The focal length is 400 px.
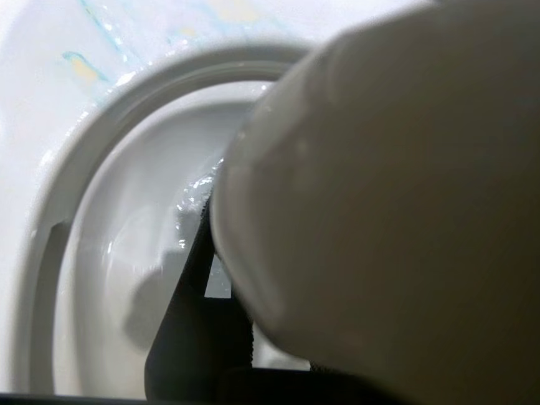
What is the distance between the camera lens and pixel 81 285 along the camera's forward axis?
0.962ft

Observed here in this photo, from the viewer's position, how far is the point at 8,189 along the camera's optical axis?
22.0cm

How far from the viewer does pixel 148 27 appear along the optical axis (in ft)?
0.747

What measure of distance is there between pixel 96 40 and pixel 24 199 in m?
0.102

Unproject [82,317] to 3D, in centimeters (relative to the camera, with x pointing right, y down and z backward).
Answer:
(-14.4, 8.8, -29.5)

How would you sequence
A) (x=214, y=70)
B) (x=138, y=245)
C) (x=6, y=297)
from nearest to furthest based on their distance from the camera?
(x=6, y=297) → (x=214, y=70) → (x=138, y=245)

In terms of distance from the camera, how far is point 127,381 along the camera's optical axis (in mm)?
323

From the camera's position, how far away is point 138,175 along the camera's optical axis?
0.316 meters

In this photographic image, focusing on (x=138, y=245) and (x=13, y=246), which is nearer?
(x=13, y=246)

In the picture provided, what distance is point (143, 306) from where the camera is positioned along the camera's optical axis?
34.8cm

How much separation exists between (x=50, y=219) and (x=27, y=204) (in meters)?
0.022

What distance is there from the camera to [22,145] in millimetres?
221

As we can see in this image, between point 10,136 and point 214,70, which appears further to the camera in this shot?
point 214,70

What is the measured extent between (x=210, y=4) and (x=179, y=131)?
107 millimetres

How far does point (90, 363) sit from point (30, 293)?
0.307 feet

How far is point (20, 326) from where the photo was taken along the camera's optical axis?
225 millimetres

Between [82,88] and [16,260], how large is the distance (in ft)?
0.354

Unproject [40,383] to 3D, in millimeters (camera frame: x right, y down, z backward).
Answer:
(-148, 117, -246)

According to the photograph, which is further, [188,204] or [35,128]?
[188,204]

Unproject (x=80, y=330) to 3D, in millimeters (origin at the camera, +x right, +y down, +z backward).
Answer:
(-144, 97, -292)

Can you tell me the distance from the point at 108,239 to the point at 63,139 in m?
0.113

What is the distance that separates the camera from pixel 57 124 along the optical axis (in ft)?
0.734

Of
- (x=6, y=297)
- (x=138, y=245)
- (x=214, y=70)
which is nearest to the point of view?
(x=6, y=297)
